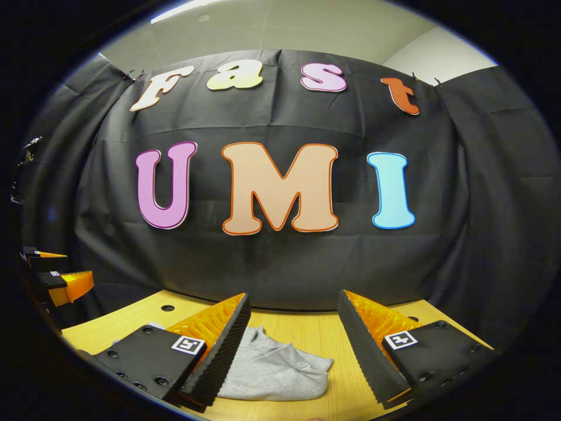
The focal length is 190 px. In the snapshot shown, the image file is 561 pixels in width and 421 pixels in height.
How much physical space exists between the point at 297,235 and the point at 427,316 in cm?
59.6

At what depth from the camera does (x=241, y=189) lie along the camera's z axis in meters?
0.576

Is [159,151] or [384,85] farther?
[384,85]

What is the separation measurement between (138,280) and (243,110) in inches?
35.35

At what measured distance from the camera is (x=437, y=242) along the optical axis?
53.7 cm

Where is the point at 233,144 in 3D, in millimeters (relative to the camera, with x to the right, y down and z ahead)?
(-161, -254, 586)

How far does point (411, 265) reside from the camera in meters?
0.540

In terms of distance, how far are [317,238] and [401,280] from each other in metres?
0.378

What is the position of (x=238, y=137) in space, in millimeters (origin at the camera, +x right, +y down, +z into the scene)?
(-149, -285, 593)

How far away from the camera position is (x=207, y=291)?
23.41 inches

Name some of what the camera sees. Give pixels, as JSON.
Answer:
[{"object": "pale ceiling", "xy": [267, 29]}, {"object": "garment", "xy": [273, 371]}]

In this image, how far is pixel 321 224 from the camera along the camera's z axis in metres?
0.587

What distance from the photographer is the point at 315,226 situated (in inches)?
23.09

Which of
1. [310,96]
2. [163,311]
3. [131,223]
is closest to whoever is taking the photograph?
[163,311]

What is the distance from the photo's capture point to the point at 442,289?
50.5cm

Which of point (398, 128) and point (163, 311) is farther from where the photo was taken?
point (398, 128)

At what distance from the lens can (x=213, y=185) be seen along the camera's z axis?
576 mm

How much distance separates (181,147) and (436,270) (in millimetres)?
1117
